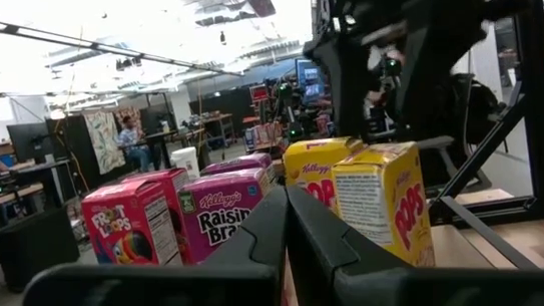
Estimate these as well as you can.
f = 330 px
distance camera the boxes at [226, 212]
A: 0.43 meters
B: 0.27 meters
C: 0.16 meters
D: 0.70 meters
B: 0.27 meters

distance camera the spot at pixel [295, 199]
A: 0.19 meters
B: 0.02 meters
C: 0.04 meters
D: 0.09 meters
D: 0.09 meters

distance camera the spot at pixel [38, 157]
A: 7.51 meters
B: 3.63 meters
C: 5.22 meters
B: 3.63 meters

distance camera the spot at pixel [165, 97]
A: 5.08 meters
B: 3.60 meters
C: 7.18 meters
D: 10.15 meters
A: 5.08 meters

